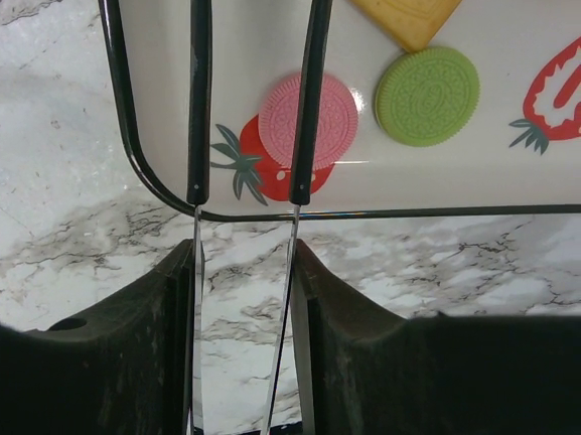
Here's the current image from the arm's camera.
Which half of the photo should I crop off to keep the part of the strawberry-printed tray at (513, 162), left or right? left
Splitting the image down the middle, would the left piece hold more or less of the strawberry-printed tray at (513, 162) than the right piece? less
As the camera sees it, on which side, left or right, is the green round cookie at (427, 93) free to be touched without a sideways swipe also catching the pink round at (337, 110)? right
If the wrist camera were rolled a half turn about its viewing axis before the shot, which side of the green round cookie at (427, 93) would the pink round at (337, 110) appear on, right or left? right
